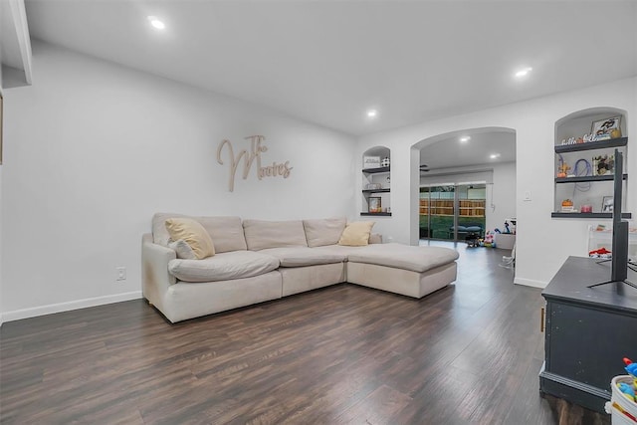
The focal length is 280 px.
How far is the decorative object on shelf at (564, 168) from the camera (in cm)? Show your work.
Opposite edges: (561, 155), (560, 177)
True size ≈ 28.4 cm
Size in the image = √((561 − 560)² + (177 − 155)²) = 22 px
Depth = focal length × true size / size in the image = 280 × 28.4 / 22 = 361.5 cm
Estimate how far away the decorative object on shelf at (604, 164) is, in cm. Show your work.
Opposite edges: (592, 164), (613, 164)
True size ≈ 26.8 cm
Size in the image = 613 − 592 = 21 px
Depth = focal length × true size / size in the image = 280 × 26.8 / 21 = 357.3 cm
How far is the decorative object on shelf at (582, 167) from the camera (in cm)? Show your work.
Opposite edges: (573, 168), (591, 168)
True size ≈ 24.0 cm
Size in the image = 591 − 573 = 18 px
Depth = focal length × true size / size in the image = 280 × 24.0 / 18 = 373.3 cm
